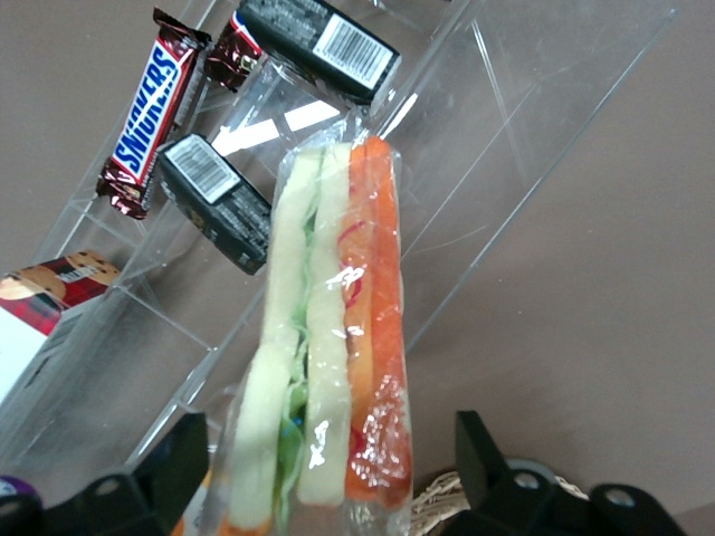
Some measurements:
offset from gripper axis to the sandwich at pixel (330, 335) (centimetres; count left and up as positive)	(0, 3)
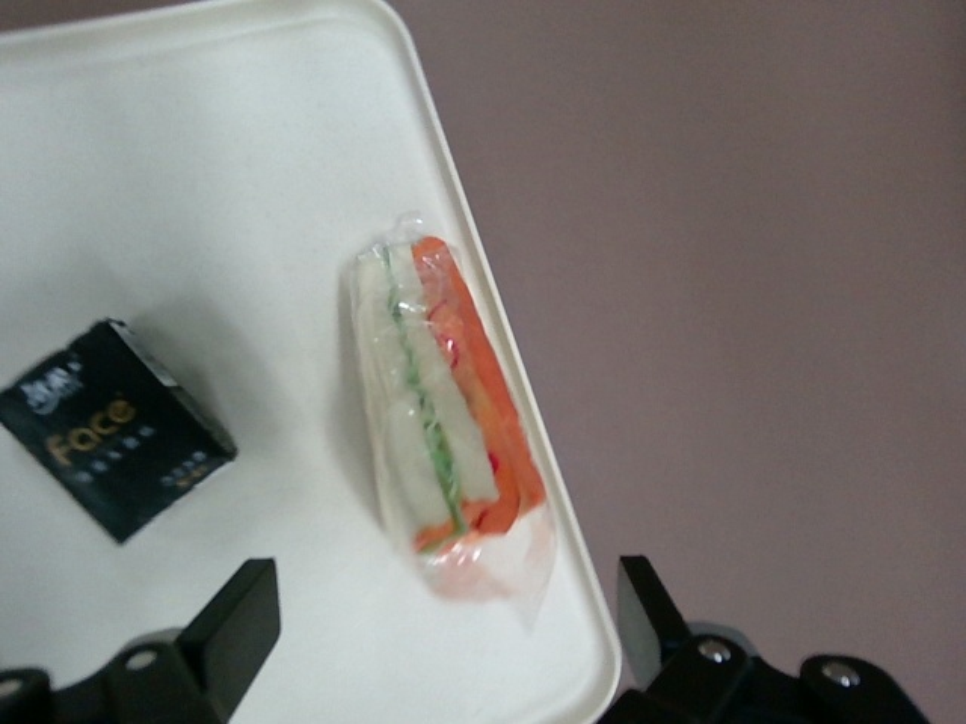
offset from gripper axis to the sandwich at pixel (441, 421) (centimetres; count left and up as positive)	(1, 2)
